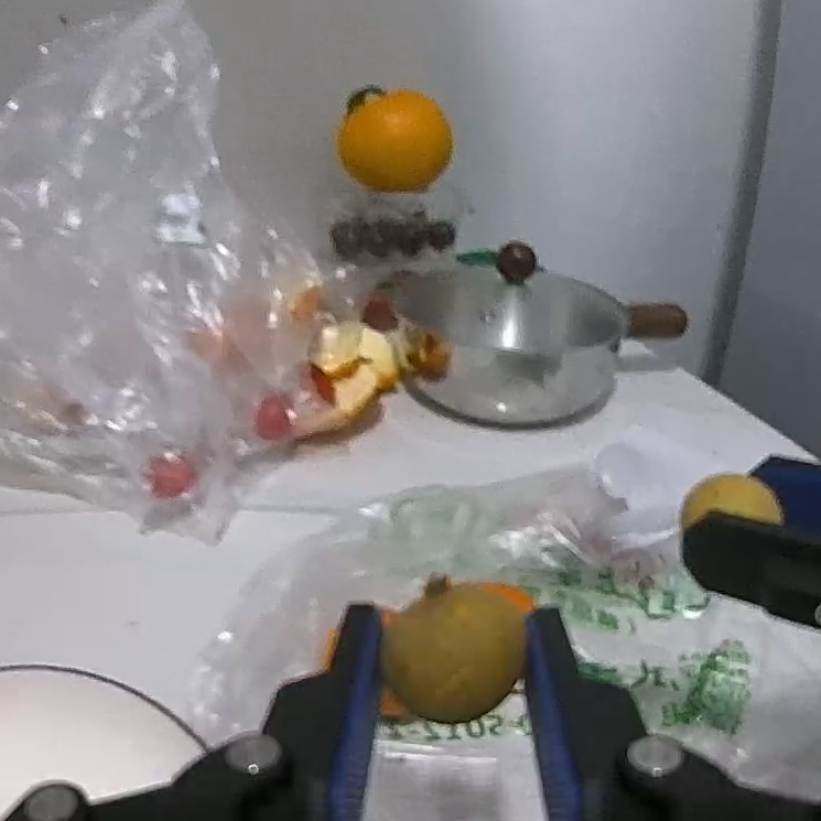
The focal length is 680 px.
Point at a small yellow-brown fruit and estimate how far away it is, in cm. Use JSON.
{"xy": [454, 686], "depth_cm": 10.8}
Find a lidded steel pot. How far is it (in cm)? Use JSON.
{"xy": [515, 349], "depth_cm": 41.2}
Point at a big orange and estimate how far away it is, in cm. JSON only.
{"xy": [396, 140], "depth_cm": 49.6}
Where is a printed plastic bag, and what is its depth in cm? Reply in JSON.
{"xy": [674, 686], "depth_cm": 25.8}
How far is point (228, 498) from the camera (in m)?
0.35
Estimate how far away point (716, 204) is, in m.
0.83
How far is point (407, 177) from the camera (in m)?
0.52
